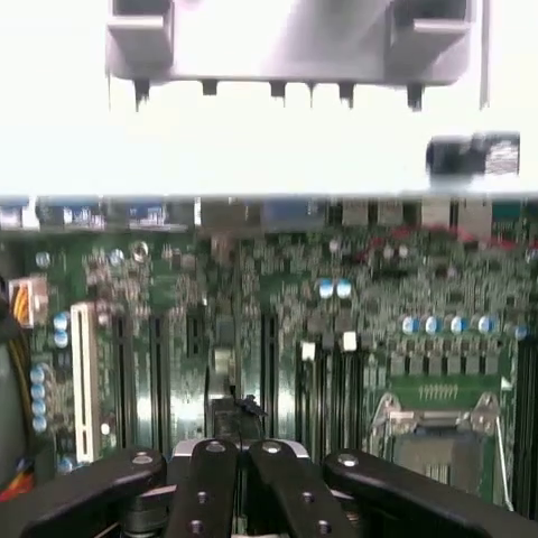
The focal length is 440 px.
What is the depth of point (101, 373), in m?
0.249
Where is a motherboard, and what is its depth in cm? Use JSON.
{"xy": [373, 322], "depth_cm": 24.5}
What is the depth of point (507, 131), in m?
0.092
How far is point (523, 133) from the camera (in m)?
0.092
